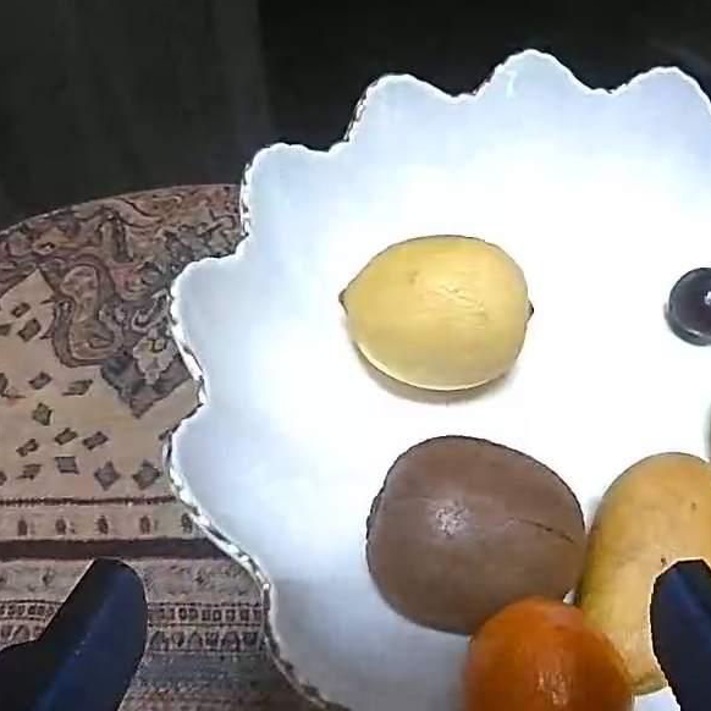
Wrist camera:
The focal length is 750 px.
Measured across, the lemon located at <437, 313> comes to 62 mm.
The nearer to the camera, of the lemon located at <437, 313> and the brown kiwi located at <470, 528>, is the brown kiwi.
The true width of the brown kiwi located at <470, 528> is 61 mm.
